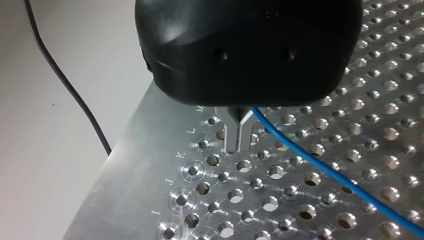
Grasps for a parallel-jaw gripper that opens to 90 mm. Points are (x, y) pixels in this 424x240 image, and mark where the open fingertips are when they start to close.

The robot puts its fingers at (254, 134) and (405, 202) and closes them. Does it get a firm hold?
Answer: Yes

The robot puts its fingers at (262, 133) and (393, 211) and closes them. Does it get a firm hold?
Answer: Yes

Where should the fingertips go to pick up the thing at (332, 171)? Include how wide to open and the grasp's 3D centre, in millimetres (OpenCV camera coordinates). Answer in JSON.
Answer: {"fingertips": [[249, 145], [398, 187]], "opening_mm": 84, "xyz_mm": [60, 21, 178]}

